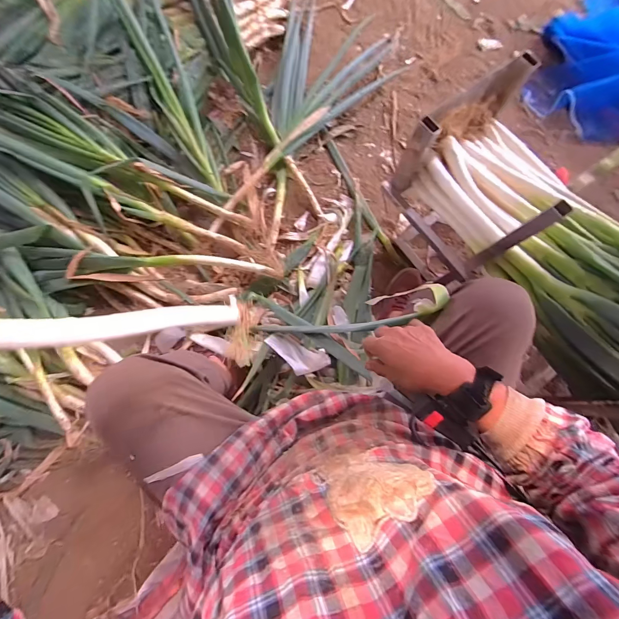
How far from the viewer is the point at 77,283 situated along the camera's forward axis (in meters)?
0.771

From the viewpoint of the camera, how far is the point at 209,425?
41.0cm

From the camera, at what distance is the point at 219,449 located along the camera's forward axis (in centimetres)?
40.1

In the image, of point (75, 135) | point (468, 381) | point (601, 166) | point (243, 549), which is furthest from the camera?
point (75, 135)

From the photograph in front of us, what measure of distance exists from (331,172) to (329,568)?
89.8 centimetres

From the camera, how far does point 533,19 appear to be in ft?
3.331

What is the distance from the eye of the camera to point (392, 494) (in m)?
0.268

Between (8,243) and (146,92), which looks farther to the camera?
(146,92)

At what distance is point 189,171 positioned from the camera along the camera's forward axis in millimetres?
880

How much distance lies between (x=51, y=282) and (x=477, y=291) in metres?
0.889

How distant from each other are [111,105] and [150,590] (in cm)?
111.3

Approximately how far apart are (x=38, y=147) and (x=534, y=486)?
43.13 inches

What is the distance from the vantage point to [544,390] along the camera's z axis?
787 mm

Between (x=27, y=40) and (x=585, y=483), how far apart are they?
127.0 centimetres

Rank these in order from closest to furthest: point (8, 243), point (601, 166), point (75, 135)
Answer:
point (601, 166) < point (8, 243) < point (75, 135)

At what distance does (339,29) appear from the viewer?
996mm

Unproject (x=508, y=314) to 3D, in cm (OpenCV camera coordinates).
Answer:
(26.2, 0.6, 42.6)

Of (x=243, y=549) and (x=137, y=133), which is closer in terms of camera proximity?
(x=243, y=549)

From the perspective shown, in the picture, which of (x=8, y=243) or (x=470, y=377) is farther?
(x=8, y=243)

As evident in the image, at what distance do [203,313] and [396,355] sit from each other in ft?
0.798

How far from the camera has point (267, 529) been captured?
0.288 m

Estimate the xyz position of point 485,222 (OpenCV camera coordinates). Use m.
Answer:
(0.330, -0.164, 0.609)

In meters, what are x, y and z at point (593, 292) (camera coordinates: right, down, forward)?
(0.471, -0.028, 0.537)
